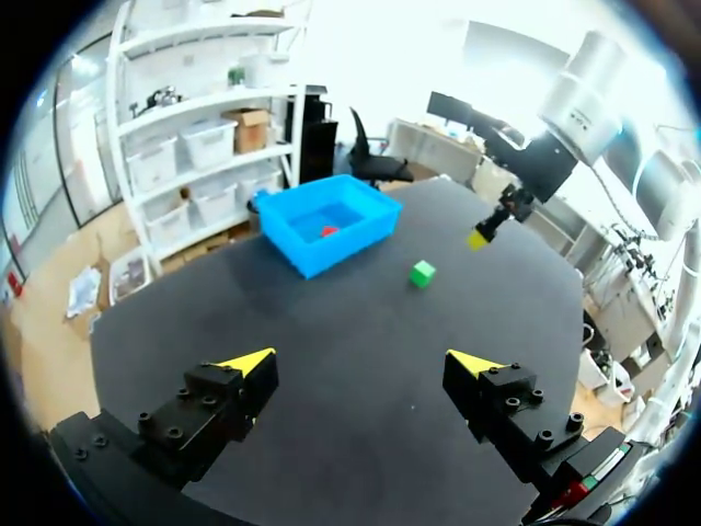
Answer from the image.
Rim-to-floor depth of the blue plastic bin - 7 cm
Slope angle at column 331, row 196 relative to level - 86 deg
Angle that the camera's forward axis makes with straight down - 47 deg
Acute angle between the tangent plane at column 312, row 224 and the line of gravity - 87 deg
